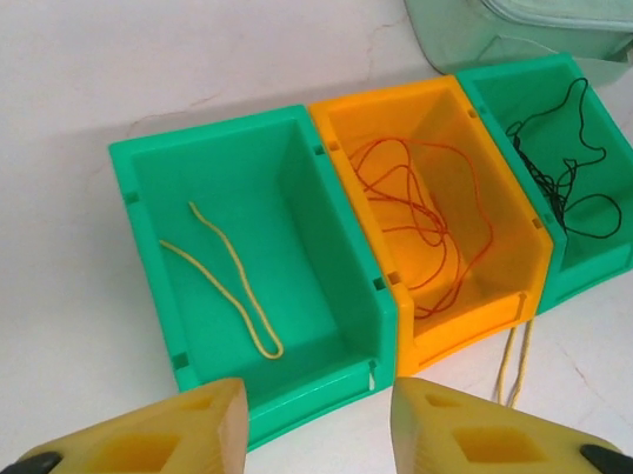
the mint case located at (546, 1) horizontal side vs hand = Right
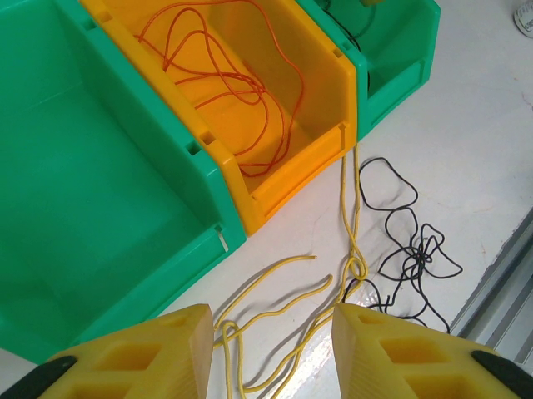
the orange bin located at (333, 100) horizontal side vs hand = Right
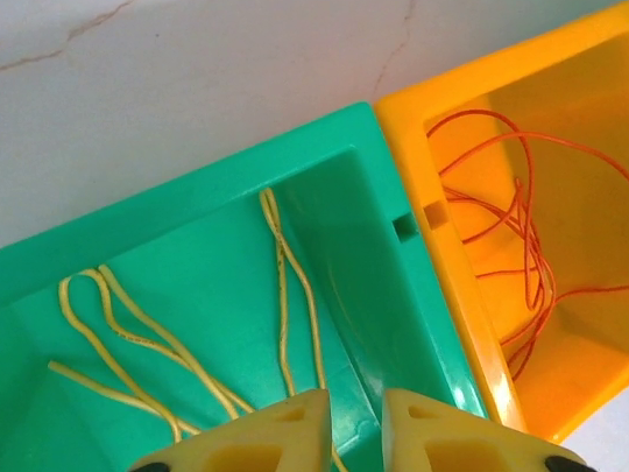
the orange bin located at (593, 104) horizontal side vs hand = Right
